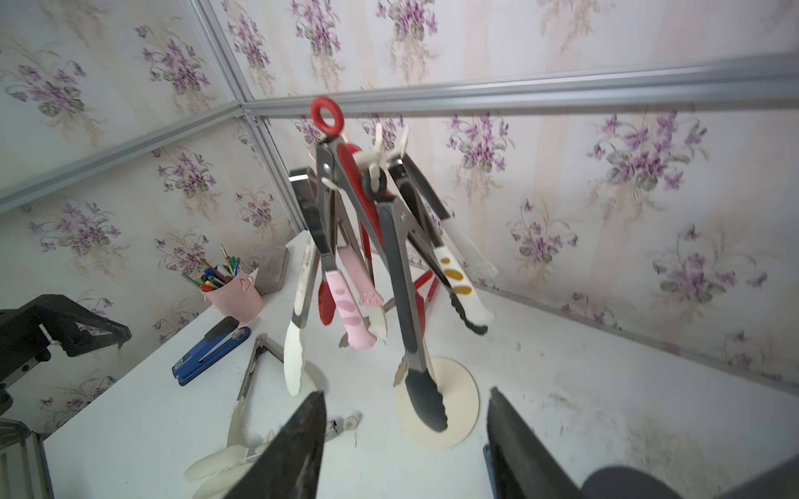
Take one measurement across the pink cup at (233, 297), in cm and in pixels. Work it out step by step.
Actual size ≈ 10.9 cm
Edges: (226, 283), (246, 322)
Apparent size = sqrt((246 - 226)^2 + (322 - 283)^2) = 44 px
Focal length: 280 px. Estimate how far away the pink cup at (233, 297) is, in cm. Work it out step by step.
Depth = focal length * actual size / apparent size = 280 * 10.9 / 44 = 69.4 cm
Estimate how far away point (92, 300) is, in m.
0.624
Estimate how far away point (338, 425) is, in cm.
47.3
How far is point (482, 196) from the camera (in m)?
0.557
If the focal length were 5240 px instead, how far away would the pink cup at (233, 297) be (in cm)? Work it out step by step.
Depth = focal length * actual size / apparent size = 5240 * 10.9 / 44 = 1298.1 cm
